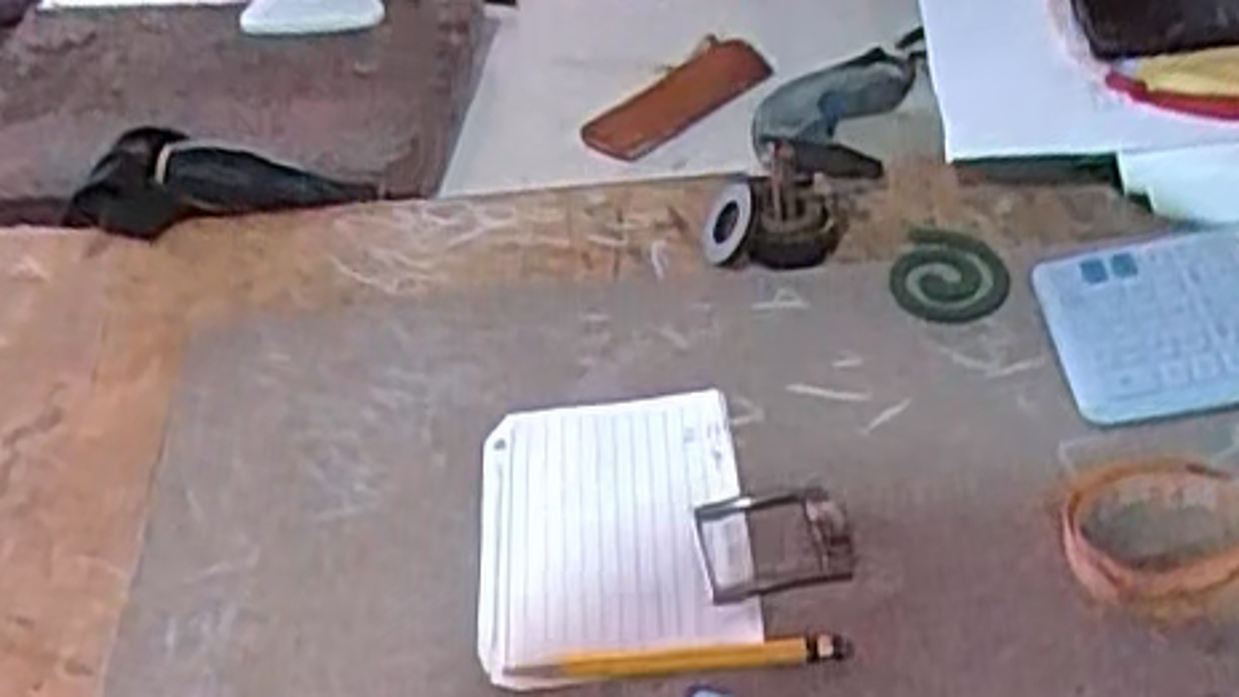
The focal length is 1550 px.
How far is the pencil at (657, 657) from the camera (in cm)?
55.5
